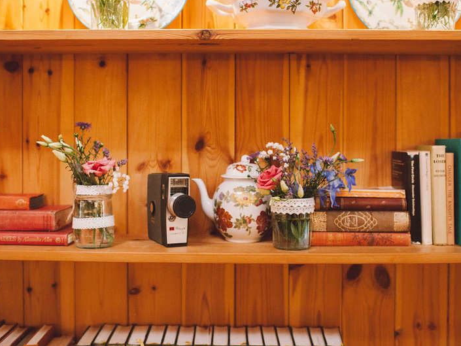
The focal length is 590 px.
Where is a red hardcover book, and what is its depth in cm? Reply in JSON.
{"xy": [16, 237], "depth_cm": 123.0}
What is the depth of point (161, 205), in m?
1.23
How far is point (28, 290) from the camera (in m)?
1.41
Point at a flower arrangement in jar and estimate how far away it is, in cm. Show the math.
Position in the image: (90, 186)
Opposite edges: (78, 121), (103, 246)
Size in pixels = sqrt((103 - 78)**2 + (246 - 121)**2) = 127 px
Physical size ~ 26.0 cm
Distance = focal length * physical size / size in pixels = 590 * 26.0 / 127 = 120.8 cm
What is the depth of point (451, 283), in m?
1.40
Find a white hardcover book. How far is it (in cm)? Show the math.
Position in the image: (437, 191)
Opposite edges: (435, 144), (440, 244)
Size in pixels = sqrt((440 - 435)**2 + (244 - 144)**2) = 100 px
Physical size ~ 20.7 cm
Distance = focal length * physical size / size in pixels = 590 * 20.7 / 100 = 122.1 cm
